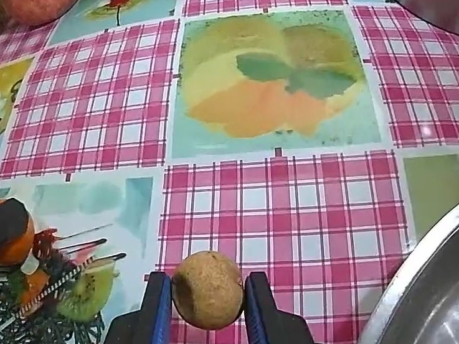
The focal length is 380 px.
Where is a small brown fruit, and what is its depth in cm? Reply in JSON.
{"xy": [208, 290], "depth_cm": 11.2}
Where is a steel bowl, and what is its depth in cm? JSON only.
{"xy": [423, 275], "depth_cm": 12.6}
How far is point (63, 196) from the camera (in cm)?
21.8
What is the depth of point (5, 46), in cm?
32.3
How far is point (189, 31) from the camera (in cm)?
25.4
